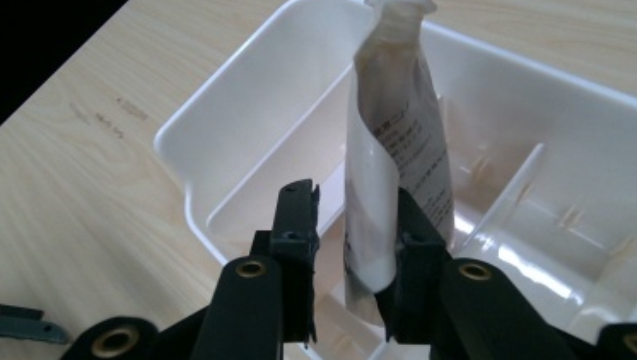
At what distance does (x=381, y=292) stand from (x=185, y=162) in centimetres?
14.7

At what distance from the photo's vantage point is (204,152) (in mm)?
200

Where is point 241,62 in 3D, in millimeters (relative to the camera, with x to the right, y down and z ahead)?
(-40, -61, 191)

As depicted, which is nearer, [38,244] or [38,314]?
[38,314]

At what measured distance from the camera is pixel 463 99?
181mm

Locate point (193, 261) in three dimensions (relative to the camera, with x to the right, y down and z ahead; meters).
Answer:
(-0.085, 0.056, 0.249)

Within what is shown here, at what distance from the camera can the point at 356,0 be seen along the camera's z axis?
185 mm

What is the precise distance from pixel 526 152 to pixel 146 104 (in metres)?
0.302

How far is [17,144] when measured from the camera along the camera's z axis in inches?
13.99

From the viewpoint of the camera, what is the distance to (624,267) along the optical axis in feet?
0.597

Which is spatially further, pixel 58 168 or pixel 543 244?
pixel 58 168

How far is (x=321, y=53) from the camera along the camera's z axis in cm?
22.0

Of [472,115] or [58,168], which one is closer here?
[472,115]

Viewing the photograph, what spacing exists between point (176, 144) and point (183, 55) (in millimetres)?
197

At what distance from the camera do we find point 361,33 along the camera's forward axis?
0.199 m

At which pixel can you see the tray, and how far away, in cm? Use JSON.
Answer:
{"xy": [224, 87], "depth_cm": 19.1}

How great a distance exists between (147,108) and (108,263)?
14.1 centimetres

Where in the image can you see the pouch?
[395,149]

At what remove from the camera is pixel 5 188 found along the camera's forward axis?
332 millimetres
